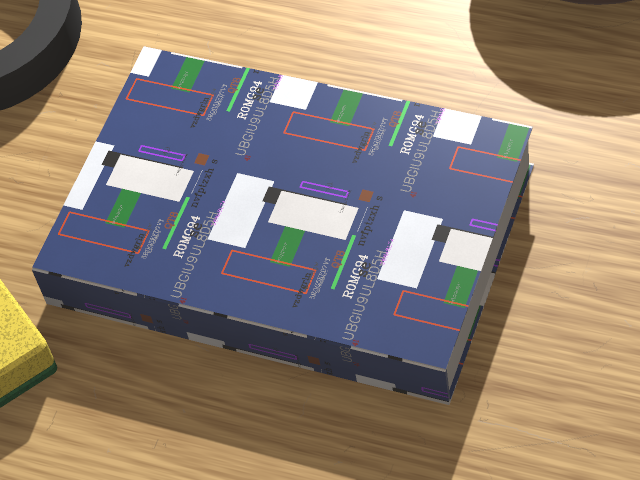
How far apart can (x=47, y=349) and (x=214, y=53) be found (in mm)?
198

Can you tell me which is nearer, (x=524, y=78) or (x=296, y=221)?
(x=296, y=221)

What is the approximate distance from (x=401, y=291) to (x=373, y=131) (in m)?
0.092

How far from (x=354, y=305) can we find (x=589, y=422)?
0.380ft

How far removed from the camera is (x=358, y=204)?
2.870ft

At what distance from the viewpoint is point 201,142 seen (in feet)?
2.971

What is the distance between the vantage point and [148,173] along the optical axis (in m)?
0.899

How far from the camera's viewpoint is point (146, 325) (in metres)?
0.883

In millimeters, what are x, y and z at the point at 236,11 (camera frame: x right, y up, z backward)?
(-44, 120, -991)

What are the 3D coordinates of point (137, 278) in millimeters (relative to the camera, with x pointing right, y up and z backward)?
(-83, -18, -866)

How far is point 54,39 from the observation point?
0.964m

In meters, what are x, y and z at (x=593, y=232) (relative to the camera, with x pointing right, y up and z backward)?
(0.128, 0.004, -0.888)

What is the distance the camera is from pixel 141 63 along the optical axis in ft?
3.077

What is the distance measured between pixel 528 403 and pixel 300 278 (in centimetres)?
11.6

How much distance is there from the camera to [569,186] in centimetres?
90.4

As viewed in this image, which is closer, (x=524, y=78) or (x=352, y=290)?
(x=352, y=290)

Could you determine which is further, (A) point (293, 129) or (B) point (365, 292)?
(A) point (293, 129)

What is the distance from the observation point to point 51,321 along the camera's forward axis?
894mm

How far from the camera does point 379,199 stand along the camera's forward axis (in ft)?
2.871

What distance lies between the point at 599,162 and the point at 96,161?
0.241 meters

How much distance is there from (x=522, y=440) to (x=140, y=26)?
31.6cm
